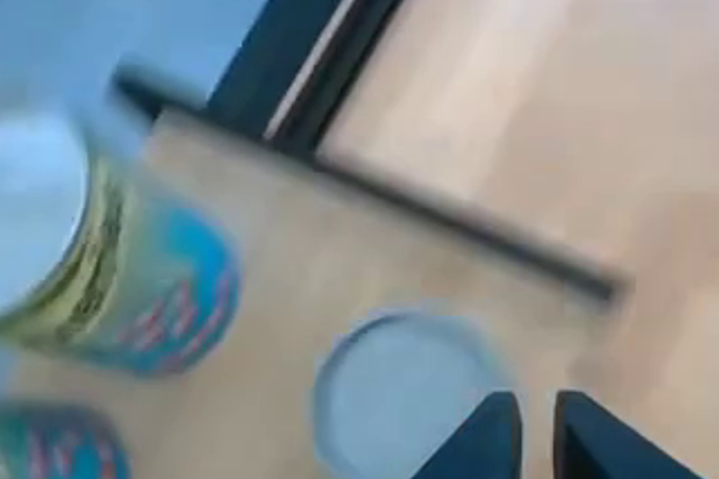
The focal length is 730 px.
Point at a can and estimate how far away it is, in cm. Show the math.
Location: (21, 242)
Opposite edges: (16, 346), (69, 115)
Size in the image = √((69 - 16)² + (346 - 115)²) = 237 px
Actual size ≈ 6.4 cm
Depth = focal length × actual size / size in the image = 730 × 6.4 / 237 = 19.7 cm
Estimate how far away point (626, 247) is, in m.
0.415
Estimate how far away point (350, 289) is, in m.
0.272
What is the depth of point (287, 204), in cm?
28.2
